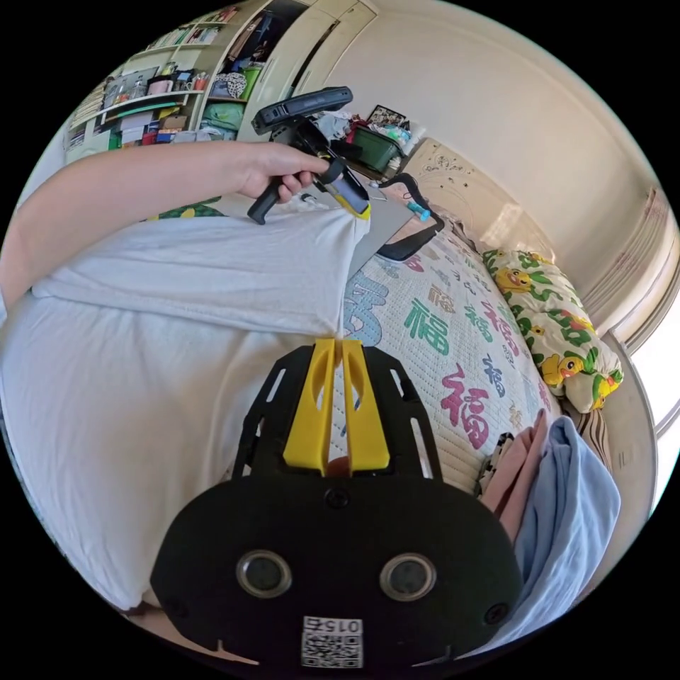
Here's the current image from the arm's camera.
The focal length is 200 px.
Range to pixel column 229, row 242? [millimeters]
230 mm
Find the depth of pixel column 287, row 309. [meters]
0.210 m
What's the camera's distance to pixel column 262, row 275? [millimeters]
223 mm
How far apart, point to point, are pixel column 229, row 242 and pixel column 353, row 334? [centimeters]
21.6 cm
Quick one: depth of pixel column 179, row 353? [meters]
0.146 m
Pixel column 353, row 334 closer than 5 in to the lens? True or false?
false
